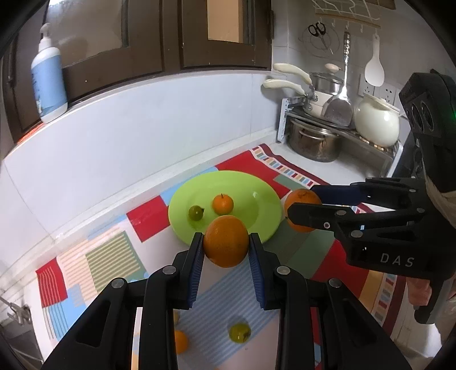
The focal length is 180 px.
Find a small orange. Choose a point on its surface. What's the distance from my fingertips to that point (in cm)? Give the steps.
Where the fingertips would meet: at (226, 238), depth ≈ 13.1 cm
Small orange: at (225, 242), depth ≈ 10.3 cm
Ahead = object depth − fingertip depth = 10.3 − 13.1 = -2.8 cm
Right of the fingertips ≈ 0.0 cm
Down from the fingertips ≈ -0.5 cm
Straight-line distance = √(ahead² + right² + down²) = √((-2.8)² + 0.0² + (-0.5)²) = 2.8 cm
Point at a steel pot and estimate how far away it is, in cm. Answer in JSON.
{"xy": [315, 143], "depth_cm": 45.3}
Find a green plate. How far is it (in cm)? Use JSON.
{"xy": [257, 203], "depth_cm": 34.7}
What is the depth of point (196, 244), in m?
0.106
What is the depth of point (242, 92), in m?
0.392
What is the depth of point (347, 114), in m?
0.370
